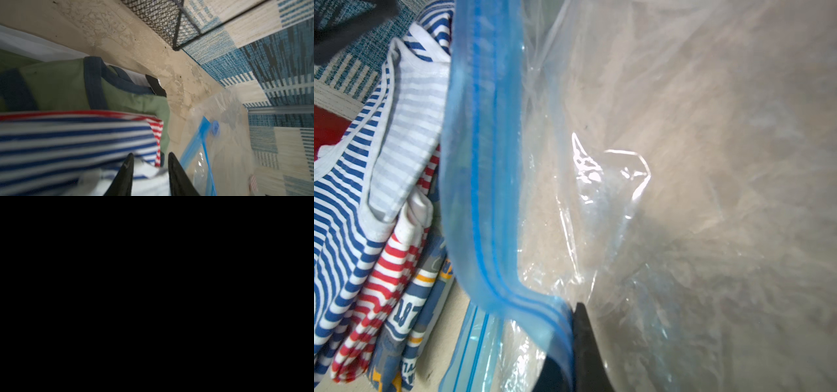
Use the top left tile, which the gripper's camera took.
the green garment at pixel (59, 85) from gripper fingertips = 11 cm
